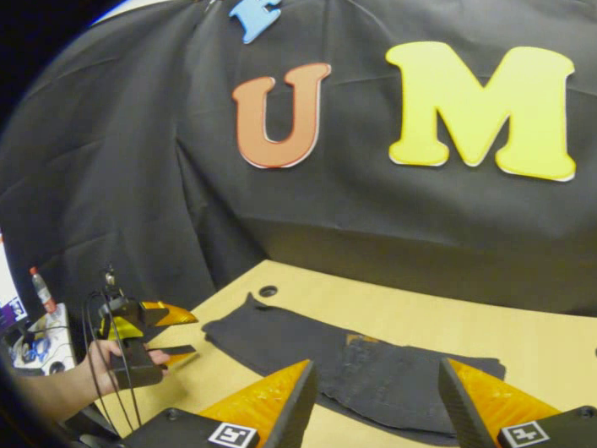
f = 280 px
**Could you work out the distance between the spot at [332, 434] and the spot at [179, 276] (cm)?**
Roughly 82.0 cm.

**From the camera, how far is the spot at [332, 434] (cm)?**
Roughly 29.4 cm.

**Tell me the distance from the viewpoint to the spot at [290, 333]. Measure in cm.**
Roughly 53.2 cm.

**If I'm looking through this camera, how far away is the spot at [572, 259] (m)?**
Roughly 0.322 m.

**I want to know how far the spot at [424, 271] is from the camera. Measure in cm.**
Roughly 56.0 cm.

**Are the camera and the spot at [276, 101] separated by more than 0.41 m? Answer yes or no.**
Yes.

